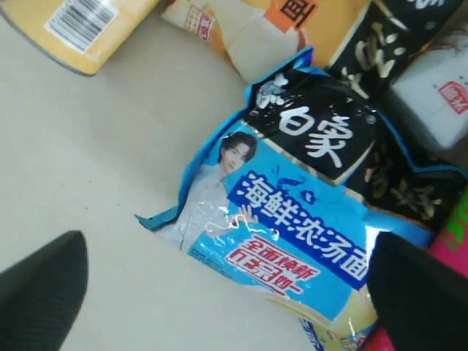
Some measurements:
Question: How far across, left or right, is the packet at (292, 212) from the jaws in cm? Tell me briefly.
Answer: Estimate: 3.3 cm to the right.

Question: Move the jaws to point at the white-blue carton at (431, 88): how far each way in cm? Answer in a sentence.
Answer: Go 10.8 cm to the right and 4.0 cm up.

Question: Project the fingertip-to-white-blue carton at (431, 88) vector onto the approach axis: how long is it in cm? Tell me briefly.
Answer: The white-blue carton at (431, 88): 9.2 cm.

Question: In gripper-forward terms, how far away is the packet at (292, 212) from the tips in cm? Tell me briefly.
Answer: Approx. 6.4 cm.

